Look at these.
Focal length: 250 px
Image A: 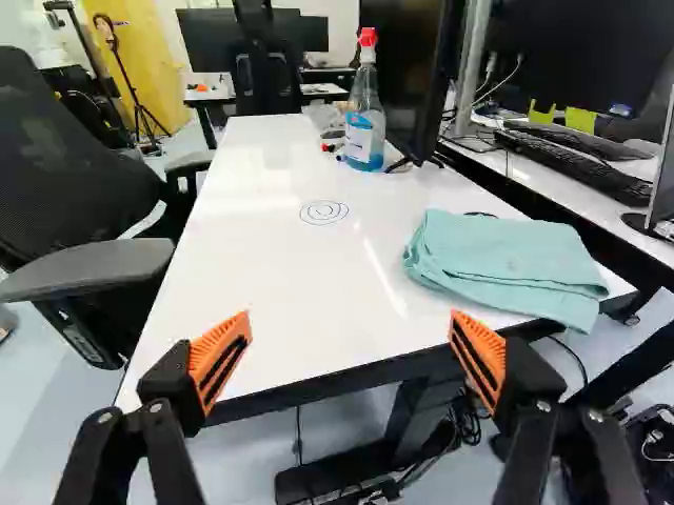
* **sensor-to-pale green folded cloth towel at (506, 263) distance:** 33 cm
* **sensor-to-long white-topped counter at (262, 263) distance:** 32 cm
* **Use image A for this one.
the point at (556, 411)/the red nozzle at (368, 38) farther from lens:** the red nozzle at (368, 38)
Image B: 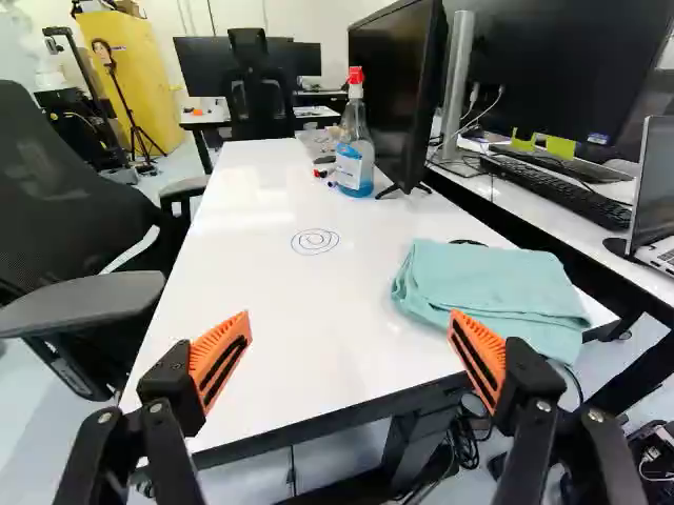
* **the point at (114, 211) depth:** 60 cm
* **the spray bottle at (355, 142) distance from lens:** 57 cm
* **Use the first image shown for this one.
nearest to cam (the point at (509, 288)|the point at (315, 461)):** the point at (509, 288)
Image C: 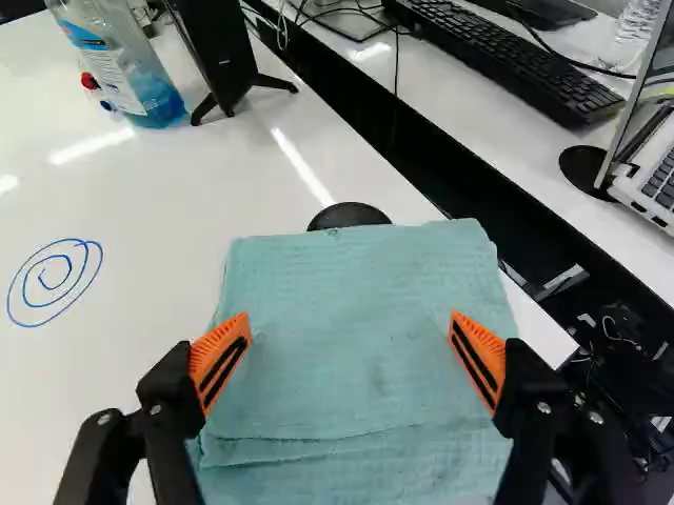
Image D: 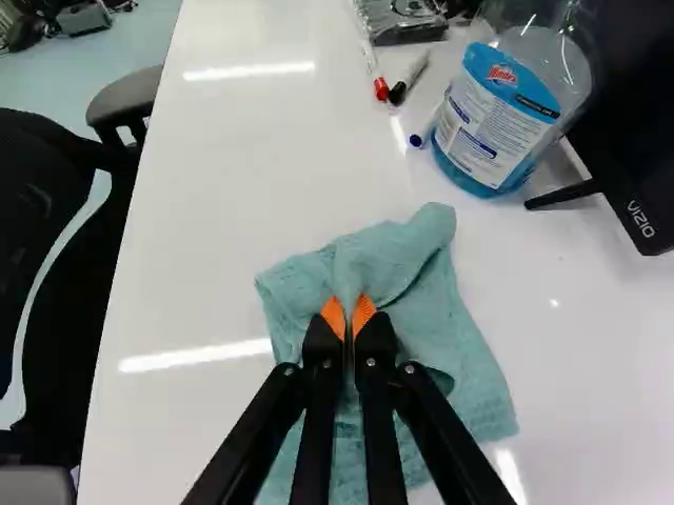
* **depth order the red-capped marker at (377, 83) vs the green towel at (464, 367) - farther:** the red-capped marker
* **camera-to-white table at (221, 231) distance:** 25 cm
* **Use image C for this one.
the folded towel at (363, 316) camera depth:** 19 cm
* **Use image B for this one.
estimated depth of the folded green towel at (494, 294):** 34 cm
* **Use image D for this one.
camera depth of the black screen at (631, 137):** 20 cm
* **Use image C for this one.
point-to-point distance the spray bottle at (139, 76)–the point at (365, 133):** 29 cm
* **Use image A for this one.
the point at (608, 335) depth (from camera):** 120 cm
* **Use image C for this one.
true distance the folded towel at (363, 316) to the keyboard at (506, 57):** 43 cm
